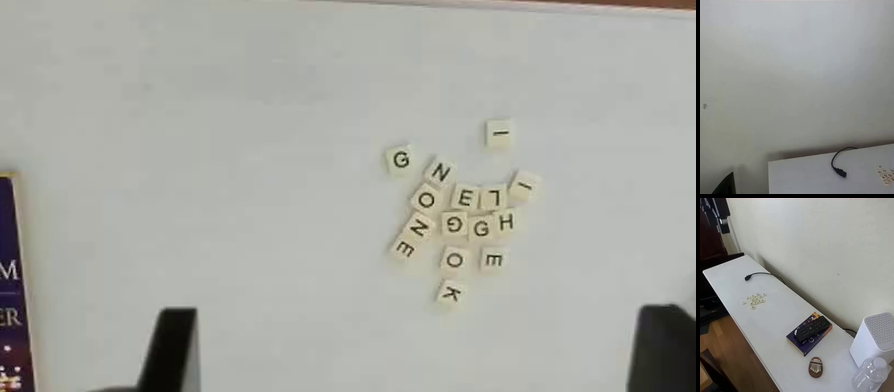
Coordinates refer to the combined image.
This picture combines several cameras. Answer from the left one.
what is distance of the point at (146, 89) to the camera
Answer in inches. around 22.2 in
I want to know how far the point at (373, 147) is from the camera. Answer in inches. around 23.2 in
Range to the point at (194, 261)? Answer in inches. around 23.4 in
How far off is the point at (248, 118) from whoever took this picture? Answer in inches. around 22.7 in
